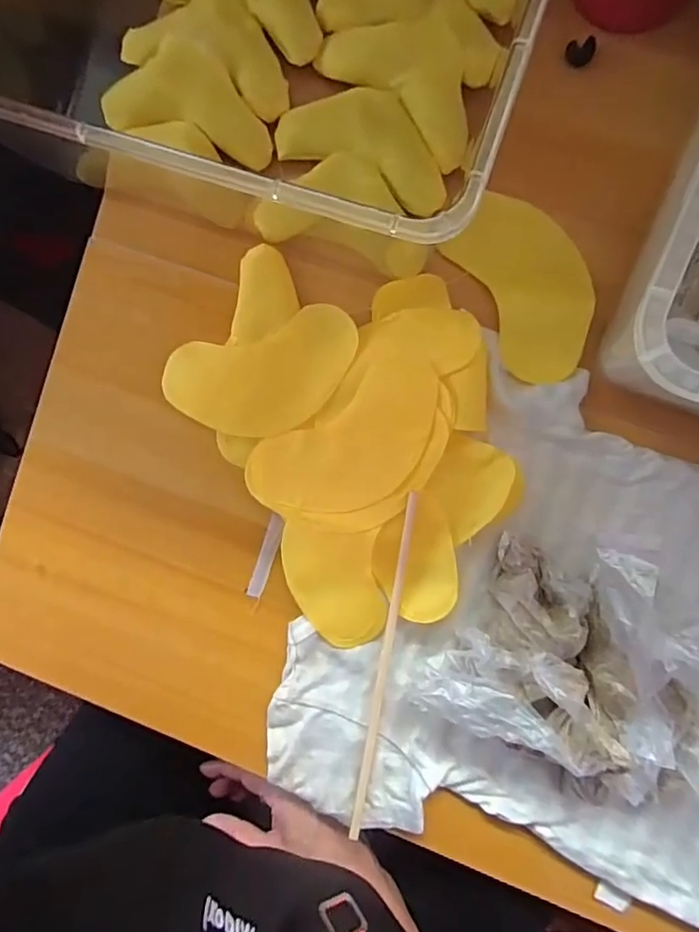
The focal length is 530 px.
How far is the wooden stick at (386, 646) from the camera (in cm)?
32.9
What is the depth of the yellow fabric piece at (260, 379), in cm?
33.2
